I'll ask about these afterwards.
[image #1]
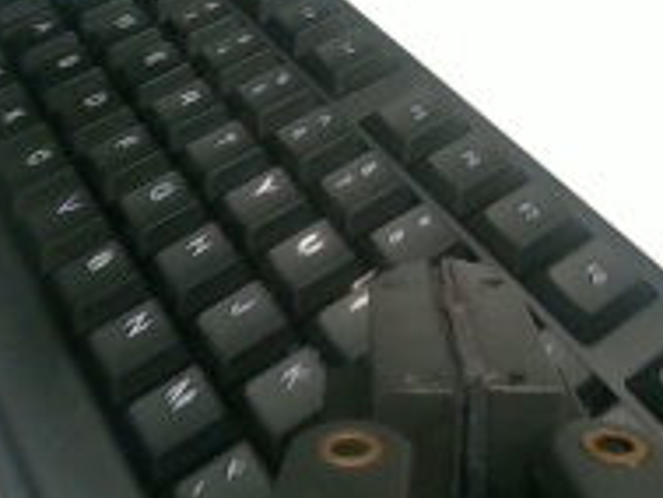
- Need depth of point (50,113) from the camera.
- The distance between the lens and point (50,113) is 19.4 cm.
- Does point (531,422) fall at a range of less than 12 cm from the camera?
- Yes.
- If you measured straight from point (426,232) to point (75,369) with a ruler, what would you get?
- A straight line from point (426,232) to point (75,369) would be 7.4 cm long.
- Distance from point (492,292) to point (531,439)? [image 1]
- The straight-line distance between point (531,439) and point (492,292) is 2.7 cm.
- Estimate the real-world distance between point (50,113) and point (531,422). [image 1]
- The distance separating point (50,113) and point (531,422) is roughly 15.7 cm.
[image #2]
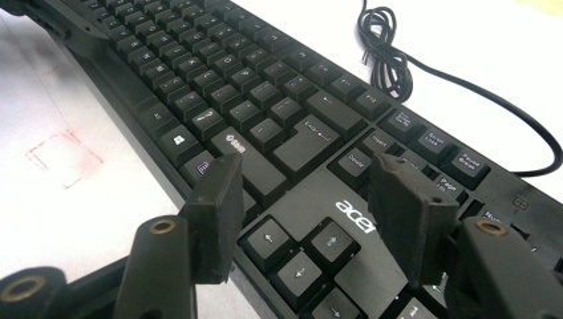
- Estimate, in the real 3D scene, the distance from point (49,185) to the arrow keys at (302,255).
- Between point (49,185) and the arrow keys at (302,255), the distance is 14.5 cm.
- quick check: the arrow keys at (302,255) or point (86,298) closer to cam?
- Between the arrow keys at (302,255) and point (86,298), the lens is nearest to point (86,298).
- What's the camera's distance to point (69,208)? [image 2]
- By my estimate, point (69,208) is 15.0 cm from the camera.
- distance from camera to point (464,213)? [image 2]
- Point (464,213) has a depth from the camera of 13.1 cm.
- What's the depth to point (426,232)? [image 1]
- The camera is separated from point (426,232) by 15.4 cm.
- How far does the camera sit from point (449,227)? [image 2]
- From where the picture was taken, point (449,227) is about 6.8 cm away.
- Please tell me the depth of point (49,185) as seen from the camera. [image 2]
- From where the picture was taken, point (49,185) is about 15.9 cm away.
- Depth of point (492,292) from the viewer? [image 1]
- Point (492,292) appears at a camera distance of 10.1 cm.
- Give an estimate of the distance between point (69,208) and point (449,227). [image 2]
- In the real scene, point (69,208) and point (449,227) are separated by 17.2 cm, point to point.
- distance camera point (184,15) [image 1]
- Looking through the camera, point (184,15) is about 20.9 cm away.
